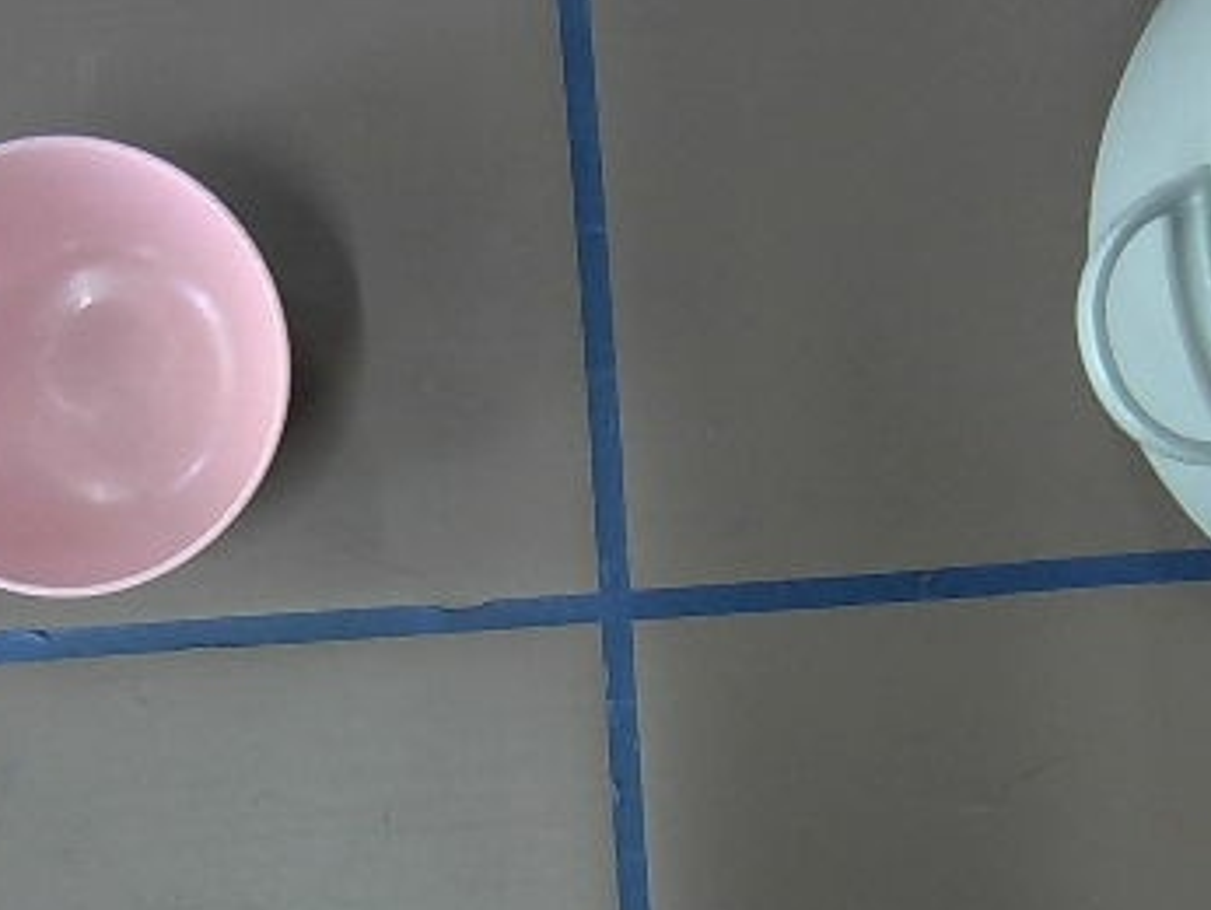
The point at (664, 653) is 0.0 cm above the work surface.
